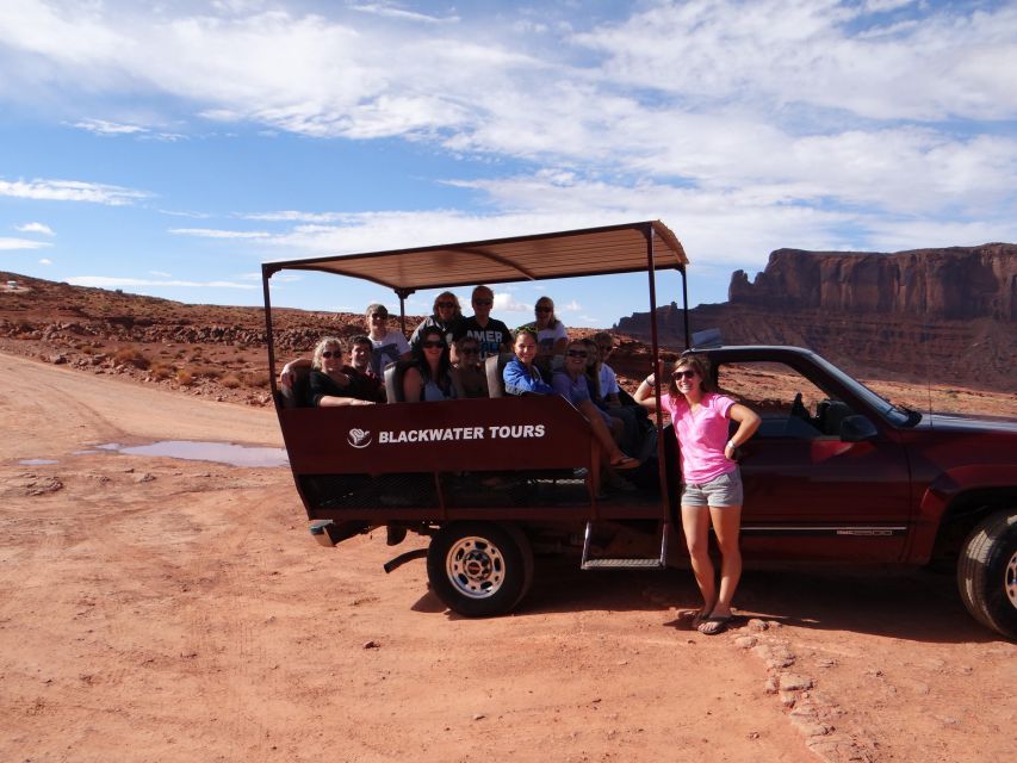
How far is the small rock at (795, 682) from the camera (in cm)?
416.8
